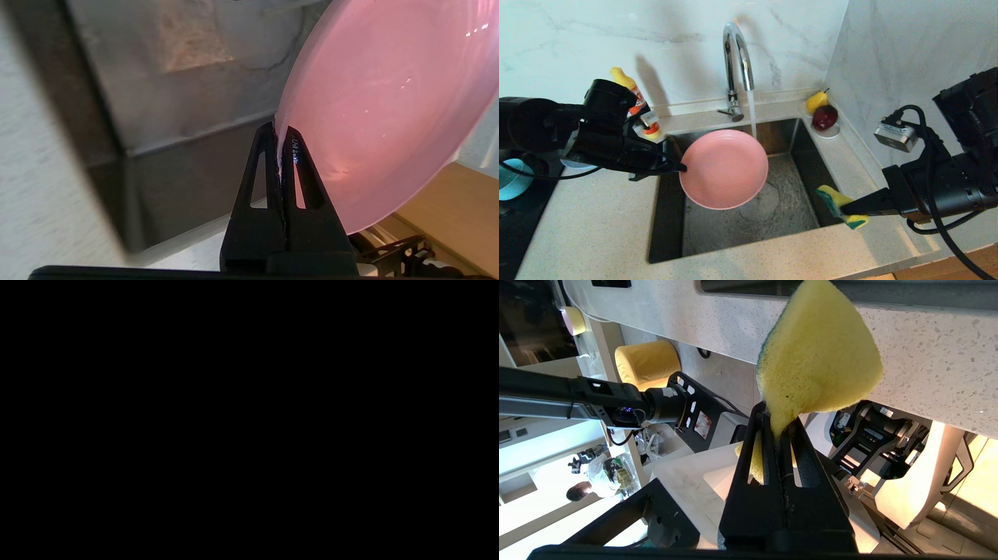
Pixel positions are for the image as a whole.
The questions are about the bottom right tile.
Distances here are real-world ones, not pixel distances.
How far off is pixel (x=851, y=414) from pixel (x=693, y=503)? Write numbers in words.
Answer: nine hundred one millimetres
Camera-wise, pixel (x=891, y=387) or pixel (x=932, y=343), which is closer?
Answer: pixel (x=932, y=343)
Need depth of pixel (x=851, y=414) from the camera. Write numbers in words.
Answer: one thousand thirty-four millimetres
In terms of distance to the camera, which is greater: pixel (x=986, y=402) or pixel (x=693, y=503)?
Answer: pixel (x=693, y=503)
